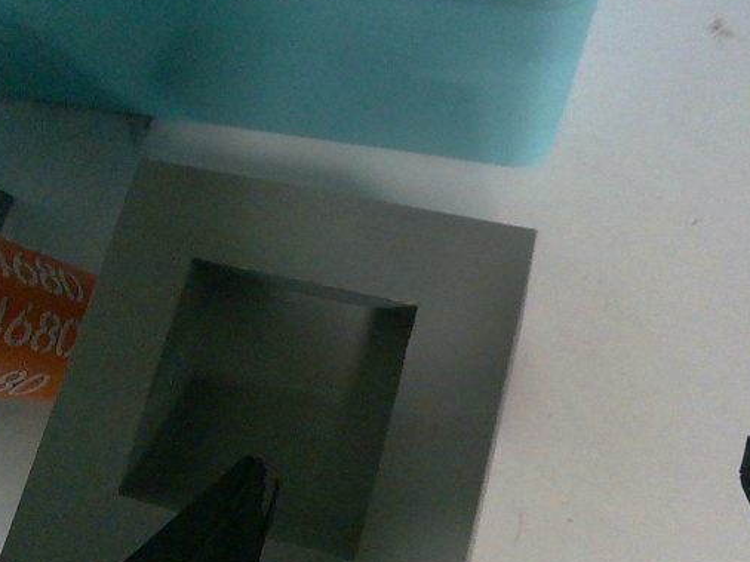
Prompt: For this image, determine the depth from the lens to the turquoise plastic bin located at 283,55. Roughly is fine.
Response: Close to 16 centimeters.

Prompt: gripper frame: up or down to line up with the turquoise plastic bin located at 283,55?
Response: Move the gripper up.

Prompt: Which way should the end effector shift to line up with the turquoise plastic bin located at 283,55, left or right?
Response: Left, as far as I can tell.

